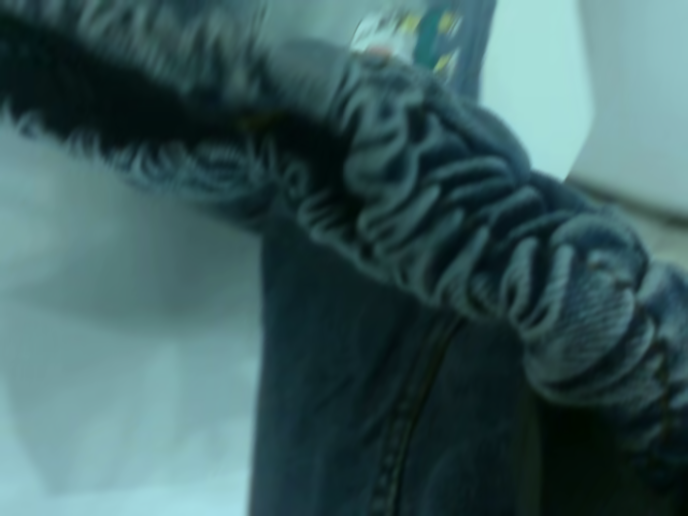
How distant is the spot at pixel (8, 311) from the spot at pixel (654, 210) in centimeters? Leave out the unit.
107.1
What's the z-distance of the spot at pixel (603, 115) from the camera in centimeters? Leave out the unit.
93.3
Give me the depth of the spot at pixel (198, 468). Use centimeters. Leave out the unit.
46.0
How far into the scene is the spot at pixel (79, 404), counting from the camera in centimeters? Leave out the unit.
35.3
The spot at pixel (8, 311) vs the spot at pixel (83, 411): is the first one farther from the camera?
no
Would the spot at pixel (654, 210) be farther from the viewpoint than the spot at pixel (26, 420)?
yes
